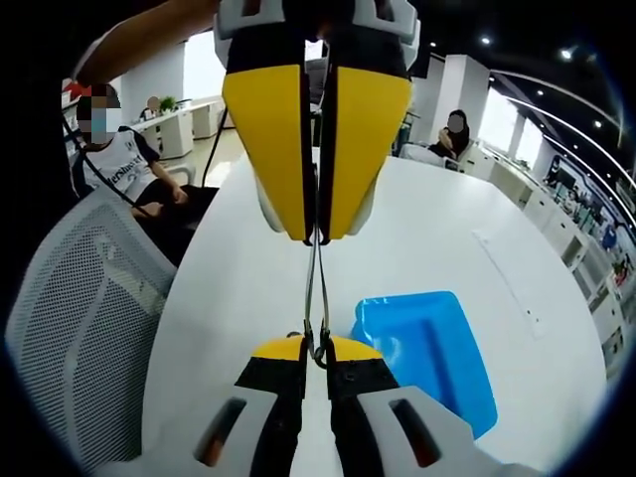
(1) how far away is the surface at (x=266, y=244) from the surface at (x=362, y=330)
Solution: 19.0 cm
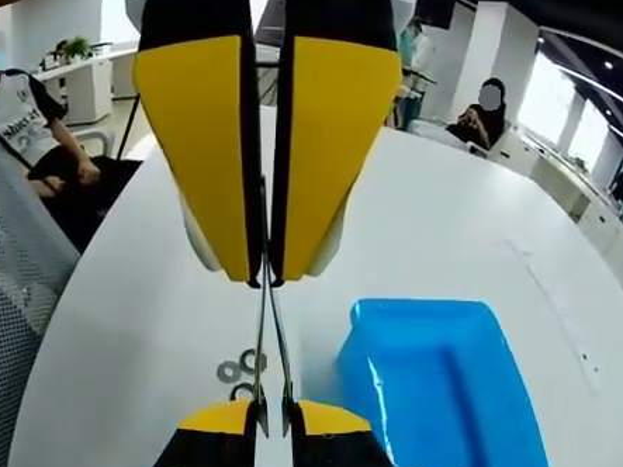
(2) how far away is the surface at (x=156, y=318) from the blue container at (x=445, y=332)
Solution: 22.1 cm
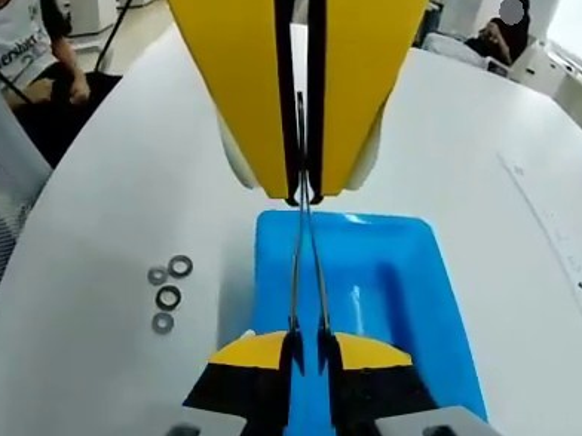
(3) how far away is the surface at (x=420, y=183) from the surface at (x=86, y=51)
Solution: 110.0 cm
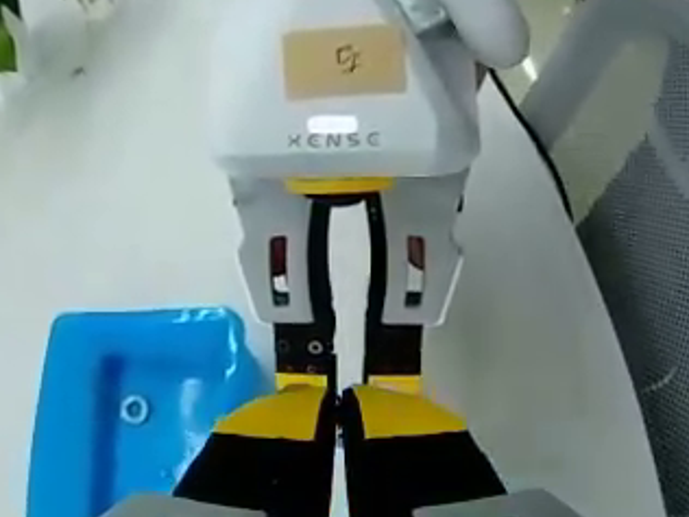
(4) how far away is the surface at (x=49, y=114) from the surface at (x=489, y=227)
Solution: 48.5 cm
